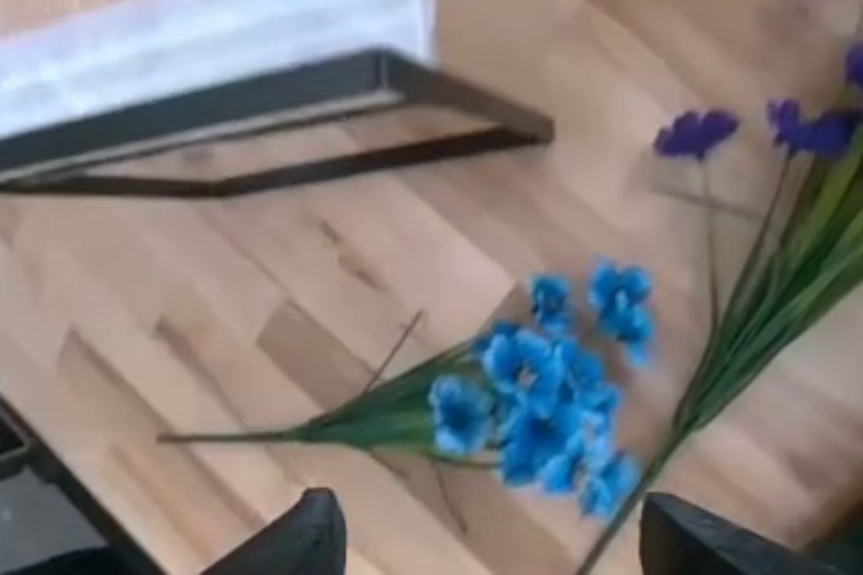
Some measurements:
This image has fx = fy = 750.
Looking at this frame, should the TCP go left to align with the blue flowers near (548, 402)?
No.

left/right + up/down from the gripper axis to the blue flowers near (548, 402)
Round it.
Right 1 in, down 2 in.

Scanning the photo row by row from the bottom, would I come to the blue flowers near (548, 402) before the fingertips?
No.

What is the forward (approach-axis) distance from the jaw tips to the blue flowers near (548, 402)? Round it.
Around 7 in.

